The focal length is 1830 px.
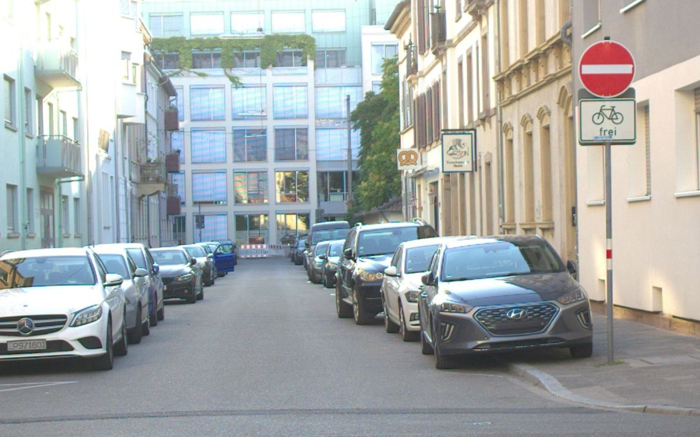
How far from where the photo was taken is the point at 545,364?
20448 mm

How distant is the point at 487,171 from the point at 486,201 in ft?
2.93

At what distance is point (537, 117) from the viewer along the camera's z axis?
3875 centimetres

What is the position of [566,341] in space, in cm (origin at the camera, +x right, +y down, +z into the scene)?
(238, 135, 2015)

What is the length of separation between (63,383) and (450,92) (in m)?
40.2

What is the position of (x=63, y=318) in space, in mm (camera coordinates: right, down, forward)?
(-3285, 1134, 20919)

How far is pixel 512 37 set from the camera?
138 feet

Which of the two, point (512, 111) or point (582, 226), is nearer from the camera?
point (582, 226)

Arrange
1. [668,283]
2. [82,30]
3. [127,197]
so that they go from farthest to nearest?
[127,197], [82,30], [668,283]

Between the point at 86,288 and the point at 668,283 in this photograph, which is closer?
the point at 86,288

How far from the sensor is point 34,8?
160 feet

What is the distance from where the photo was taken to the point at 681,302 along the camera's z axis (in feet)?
79.4

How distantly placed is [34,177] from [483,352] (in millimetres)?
29654

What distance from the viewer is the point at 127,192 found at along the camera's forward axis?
72472mm

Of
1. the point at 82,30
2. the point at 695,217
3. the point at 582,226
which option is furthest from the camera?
the point at 82,30

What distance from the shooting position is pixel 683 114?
23844 millimetres

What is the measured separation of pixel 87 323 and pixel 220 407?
5.10 meters

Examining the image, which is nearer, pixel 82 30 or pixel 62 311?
pixel 62 311

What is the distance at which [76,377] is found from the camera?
803 inches

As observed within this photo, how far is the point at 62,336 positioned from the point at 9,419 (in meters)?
4.88

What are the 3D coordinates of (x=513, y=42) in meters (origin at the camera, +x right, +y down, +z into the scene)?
(3.71, -3.98, 41.91)

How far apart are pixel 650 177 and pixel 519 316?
7.18 metres

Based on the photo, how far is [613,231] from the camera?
29144 millimetres
